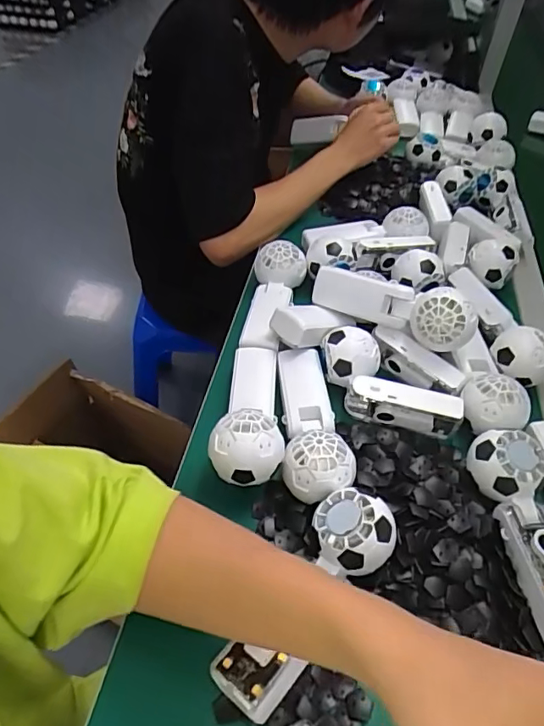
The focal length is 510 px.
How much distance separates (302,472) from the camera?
429 millimetres

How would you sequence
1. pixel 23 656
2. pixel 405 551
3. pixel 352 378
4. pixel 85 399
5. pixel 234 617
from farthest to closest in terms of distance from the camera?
pixel 85 399, pixel 352 378, pixel 405 551, pixel 23 656, pixel 234 617

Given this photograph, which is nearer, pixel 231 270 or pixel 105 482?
pixel 105 482

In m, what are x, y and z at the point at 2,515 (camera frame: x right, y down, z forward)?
(-0.146, 0.083, 0.279)

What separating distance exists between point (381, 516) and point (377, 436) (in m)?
0.120

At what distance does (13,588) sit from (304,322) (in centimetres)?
33.7

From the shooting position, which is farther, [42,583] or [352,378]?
[352,378]

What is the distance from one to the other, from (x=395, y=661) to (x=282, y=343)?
350mm

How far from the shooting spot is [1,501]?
0.928ft

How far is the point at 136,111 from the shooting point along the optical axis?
73.8 cm

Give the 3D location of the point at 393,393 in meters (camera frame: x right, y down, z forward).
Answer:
(0.117, 0.030, 0.493)

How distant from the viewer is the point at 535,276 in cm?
74.4

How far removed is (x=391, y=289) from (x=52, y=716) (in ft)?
1.548

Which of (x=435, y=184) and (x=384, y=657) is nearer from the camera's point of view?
(x=384, y=657)

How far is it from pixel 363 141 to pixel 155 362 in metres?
0.951

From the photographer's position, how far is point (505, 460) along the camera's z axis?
43.3 cm

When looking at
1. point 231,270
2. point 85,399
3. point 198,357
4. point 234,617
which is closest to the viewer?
point 234,617

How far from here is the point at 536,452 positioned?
43.5 centimetres

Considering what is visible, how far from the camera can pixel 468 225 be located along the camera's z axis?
70.0 centimetres

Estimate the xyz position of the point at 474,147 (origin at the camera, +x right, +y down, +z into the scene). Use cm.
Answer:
(33.3, -35.4, 84.5)

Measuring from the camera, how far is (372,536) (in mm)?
378

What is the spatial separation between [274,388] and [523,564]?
0.895 ft

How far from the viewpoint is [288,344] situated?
53.4 cm
